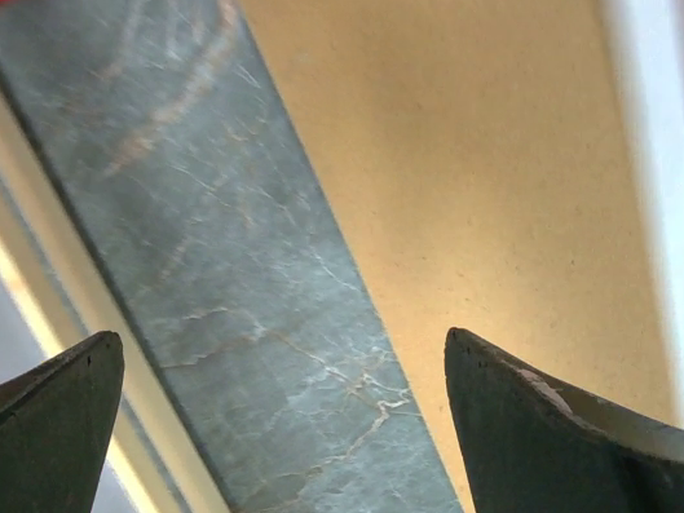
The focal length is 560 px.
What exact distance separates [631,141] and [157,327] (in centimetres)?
21.8

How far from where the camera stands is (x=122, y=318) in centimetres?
27.6

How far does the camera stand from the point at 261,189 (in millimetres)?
233

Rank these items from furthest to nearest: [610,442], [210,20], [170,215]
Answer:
1. [170,215]
2. [210,20]
3. [610,442]

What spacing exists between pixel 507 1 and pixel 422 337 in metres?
0.127

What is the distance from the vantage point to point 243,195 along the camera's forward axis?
0.236 meters

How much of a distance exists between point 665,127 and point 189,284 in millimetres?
197

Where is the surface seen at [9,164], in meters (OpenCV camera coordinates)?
(-0.152, -0.042, 0.242)

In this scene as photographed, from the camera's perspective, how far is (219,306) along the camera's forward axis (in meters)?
0.260

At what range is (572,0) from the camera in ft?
0.590

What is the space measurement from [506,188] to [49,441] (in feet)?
0.544

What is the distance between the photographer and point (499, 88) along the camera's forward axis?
194 mm

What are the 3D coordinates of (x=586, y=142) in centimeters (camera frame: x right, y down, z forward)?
(8.0, -3.7, 19.3)

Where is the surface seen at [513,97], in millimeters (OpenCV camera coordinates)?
(57, -53, 194)

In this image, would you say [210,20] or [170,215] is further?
[170,215]

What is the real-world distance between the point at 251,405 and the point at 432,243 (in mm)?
126

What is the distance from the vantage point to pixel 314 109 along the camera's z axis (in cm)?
21.2

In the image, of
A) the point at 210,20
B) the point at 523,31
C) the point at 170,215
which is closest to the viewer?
the point at 523,31

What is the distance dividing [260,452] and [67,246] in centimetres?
14.3

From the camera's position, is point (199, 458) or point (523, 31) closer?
point (523, 31)

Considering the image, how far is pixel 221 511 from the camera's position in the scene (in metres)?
0.299

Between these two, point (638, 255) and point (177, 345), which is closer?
point (638, 255)

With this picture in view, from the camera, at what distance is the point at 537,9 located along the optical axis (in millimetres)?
183
